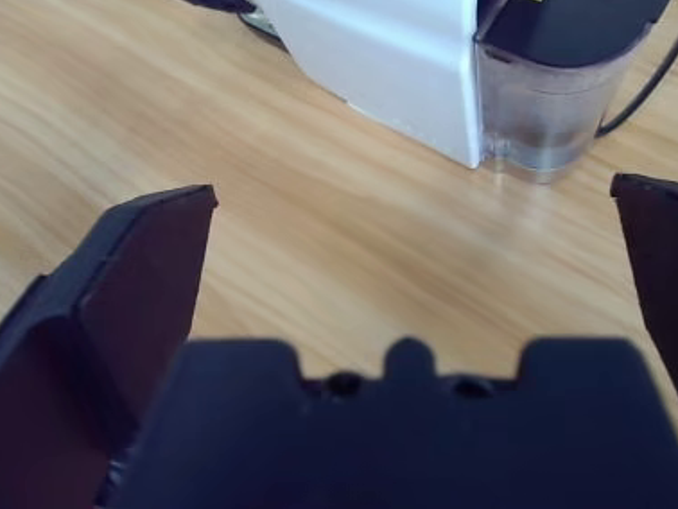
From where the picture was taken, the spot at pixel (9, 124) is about 534 millimeters away.
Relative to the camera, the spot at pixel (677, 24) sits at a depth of 378 millimeters.
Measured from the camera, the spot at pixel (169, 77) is 498 millimeters away.
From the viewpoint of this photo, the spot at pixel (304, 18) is 339 millimeters away.
